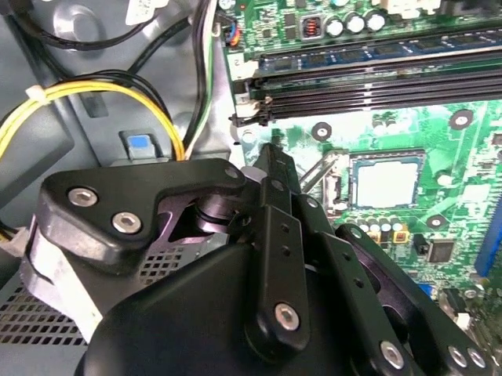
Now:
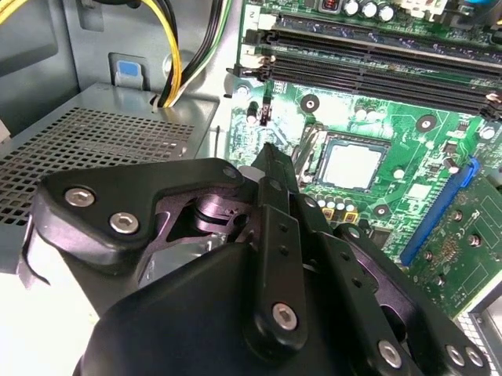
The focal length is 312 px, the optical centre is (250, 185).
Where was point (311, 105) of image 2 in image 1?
[324, 132]
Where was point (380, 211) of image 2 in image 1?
[434, 223]
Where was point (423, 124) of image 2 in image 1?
[459, 121]
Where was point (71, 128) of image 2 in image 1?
hidden
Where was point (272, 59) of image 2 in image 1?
[268, 101]
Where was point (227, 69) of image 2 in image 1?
[229, 118]
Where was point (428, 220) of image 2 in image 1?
[498, 221]
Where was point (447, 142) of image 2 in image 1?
[494, 134]
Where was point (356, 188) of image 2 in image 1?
[399, 205]
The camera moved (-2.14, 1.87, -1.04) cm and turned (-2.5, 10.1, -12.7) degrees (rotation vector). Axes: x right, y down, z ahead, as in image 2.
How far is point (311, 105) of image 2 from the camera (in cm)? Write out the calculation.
Same point in image 1: (324, 132)
Lens distortion: small
With the camera's turn undone = (324, 132) rotated by (2.5, -10.1, 12.7) degrees = (279, 131)
Shift in x = 279 - 311 = -32 px
Pixels from centre = 279 - 250 = 29 px
Depth = (focal length × move right - pixels from centre × move ahead) / shift = (312 × (-2.14) - 29 × (-1.04)) / (-32) = (-667.68 - (-30.16)) / (-32) = -637.52 / (-32) = 19.9 cm
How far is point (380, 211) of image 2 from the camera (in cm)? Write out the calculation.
Same point in image 1: (434, 223)
Lens distortion: small
With the camera's turn undone = (434, 223) rotated by (2.5, -10.1, 12.7) degrees = (356, 237)
Shift in y = 237 - 211 = 26 px
Pixels from centre = 237 - 185 = 52 px
Depth = (focal length × move down - pixels from centre × move ahead) / shift = (312 × 1.87 - 52 × (-1.04)) / 26 = (583.44 - (-54.08)) / 26 = 637.52 / 26 = 24.5 cm
